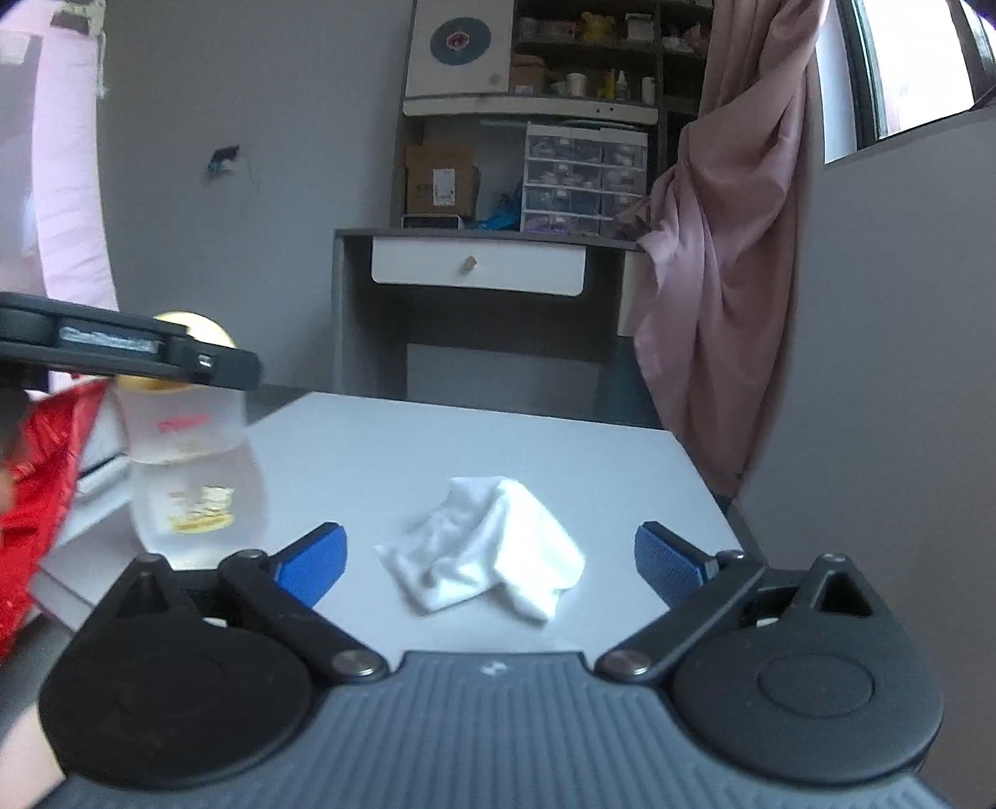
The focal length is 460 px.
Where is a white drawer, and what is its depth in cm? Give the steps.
Location: (430, 262)
Opposite edges: (476, 288), (480, 239)
Span in the image = √((480 − 476)² + (288 − 239)²) = 49 px
Physical span ≈ 13.1 cm
Distance from the camera = focal length × physical span ÷ span in the image = 460 × 13.1 ÷ 49 = 123.0 cm
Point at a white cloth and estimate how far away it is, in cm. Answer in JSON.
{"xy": [492, 534], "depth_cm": 22.0}
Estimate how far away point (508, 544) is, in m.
0.215
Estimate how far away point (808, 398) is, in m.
0.818
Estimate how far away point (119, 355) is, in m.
0.111
